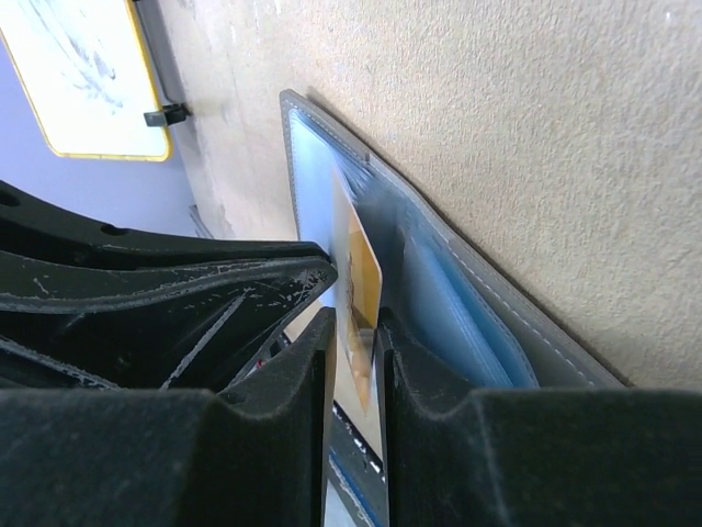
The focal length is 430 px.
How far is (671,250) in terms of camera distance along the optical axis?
0.223 feet

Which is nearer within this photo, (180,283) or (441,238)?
(441,238)

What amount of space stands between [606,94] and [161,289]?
13.0 cm

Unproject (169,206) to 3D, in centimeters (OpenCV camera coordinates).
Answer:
(-29.7, -9.8, 67.4)

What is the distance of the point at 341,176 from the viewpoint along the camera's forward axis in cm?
14.0

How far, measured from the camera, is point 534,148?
3.35 inches

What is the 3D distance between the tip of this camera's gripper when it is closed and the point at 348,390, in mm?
120

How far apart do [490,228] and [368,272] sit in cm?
4.7

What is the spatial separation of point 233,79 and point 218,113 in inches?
2.72

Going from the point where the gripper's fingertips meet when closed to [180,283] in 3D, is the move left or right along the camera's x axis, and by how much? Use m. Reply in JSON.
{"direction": "left", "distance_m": 0.058}

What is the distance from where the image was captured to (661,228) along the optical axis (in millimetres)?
68

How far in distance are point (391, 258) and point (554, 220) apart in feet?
0.205

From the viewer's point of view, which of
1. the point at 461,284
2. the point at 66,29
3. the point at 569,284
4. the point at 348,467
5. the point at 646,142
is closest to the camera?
the point at 646,142

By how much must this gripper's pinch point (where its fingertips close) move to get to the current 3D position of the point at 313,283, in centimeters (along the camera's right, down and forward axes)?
(-1.6, -1.0, 1.8)

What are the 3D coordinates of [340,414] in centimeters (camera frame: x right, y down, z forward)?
(-1.2, 9.7, 28.9)

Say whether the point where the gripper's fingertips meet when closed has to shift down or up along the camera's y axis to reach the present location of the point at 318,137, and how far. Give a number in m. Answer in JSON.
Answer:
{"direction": "up", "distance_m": 0.061}

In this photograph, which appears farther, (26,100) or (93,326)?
(26,100)

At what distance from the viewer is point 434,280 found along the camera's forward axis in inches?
4.77

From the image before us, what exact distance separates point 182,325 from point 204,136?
29.8 cm

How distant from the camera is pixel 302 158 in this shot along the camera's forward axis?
167 millimetres

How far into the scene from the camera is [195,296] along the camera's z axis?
0.149 meters

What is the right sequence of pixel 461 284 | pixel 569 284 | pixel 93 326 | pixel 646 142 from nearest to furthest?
pixel 646 142 < pixel 569 284 < pixel 461 284 < pixel 93 326

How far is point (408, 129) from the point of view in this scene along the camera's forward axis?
120 millimetres

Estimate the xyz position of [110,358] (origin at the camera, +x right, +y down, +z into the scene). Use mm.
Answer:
(-84, 30, 145)

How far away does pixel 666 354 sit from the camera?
2.94 inches

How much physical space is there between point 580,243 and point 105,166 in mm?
677

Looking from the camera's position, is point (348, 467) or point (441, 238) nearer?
point (441, 238)
